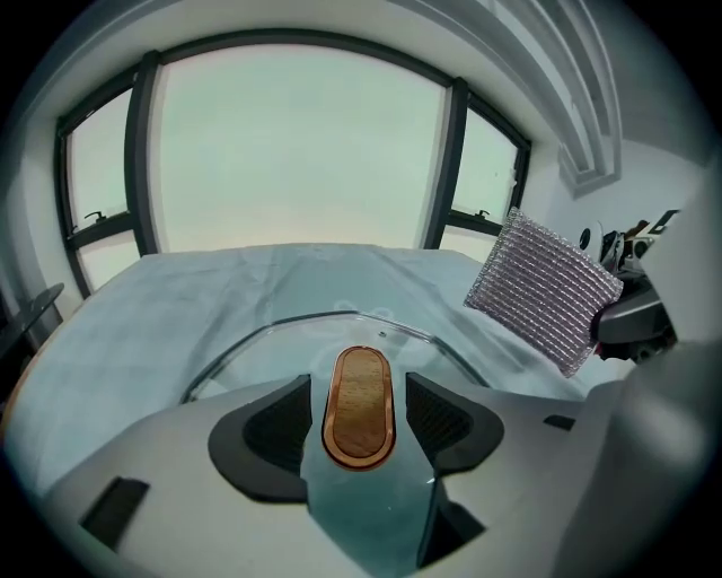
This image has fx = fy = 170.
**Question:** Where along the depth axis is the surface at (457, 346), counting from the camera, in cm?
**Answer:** 22.5 cm

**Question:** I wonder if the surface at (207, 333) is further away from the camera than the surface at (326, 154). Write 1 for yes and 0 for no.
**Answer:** 0

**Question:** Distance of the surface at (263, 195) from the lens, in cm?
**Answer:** 69.8 cm

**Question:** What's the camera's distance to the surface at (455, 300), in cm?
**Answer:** 32.9 cm

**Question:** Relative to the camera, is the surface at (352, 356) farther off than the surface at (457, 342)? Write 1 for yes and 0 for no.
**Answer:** 0

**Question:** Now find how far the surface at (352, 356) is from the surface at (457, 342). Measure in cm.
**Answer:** 20.2 cm

